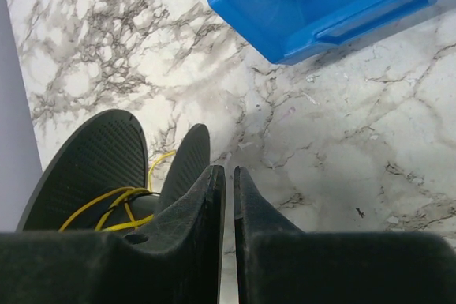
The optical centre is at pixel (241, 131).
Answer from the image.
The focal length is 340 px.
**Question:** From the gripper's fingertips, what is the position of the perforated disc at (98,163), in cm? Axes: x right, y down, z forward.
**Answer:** -8.8, 0.2, 7.4

